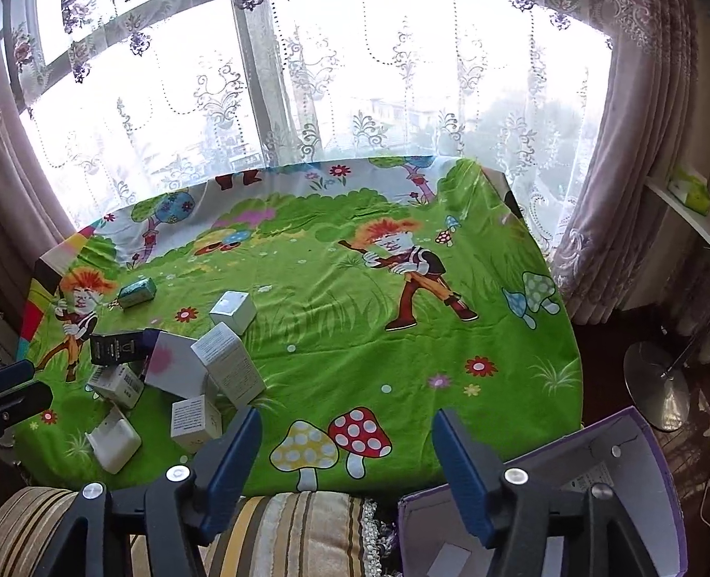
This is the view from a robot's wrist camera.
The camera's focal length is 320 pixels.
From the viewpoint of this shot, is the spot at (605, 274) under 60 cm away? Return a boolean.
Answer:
false
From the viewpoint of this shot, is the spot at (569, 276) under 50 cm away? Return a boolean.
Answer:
false
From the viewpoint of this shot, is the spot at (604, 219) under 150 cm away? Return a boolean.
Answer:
true
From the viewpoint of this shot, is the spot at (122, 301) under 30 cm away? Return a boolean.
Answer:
false
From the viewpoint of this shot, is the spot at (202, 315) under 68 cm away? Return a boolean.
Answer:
true
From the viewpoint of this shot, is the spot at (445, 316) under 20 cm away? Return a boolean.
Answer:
false
